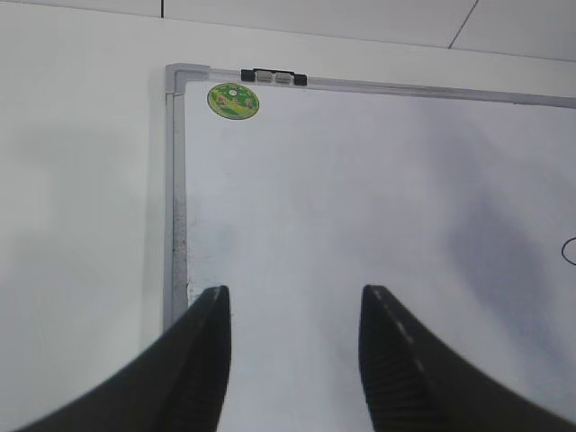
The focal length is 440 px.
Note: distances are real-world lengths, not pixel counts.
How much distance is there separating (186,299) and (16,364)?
113 millimetres

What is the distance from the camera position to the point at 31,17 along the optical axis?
0.480 meters

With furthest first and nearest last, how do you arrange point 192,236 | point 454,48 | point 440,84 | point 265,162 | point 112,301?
1. point 454,48
2. point 440,84
3. point 265,162
4. point 192,236
5. point 112,301

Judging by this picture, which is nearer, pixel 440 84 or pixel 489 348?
pixel 489 348

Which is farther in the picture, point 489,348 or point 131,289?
point 489,348

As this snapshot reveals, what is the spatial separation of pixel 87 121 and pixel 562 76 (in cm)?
64.8

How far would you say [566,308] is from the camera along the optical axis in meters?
0.406

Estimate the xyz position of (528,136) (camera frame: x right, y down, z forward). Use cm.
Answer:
(29.4, -7.9, 54.6)

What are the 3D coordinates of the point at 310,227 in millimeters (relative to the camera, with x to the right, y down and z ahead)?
(21, 23, 395)

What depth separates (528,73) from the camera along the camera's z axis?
641 millimetres

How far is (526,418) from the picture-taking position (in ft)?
0.209

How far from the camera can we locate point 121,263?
34.3cm

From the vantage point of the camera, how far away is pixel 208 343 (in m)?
0.091

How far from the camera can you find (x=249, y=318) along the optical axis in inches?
13.19

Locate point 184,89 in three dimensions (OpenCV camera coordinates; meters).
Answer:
(-0.107, -0.114, 0.455)

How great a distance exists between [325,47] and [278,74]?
104mm

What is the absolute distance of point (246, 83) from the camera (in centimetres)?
48.3

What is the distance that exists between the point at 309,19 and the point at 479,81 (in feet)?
0.797

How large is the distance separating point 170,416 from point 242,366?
26.3 cm

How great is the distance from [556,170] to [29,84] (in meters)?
0.571

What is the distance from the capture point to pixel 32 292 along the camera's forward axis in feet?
1.037

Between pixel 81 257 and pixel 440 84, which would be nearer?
pixel 81 257

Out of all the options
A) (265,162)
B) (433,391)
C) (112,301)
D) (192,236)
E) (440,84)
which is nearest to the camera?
(433,391)
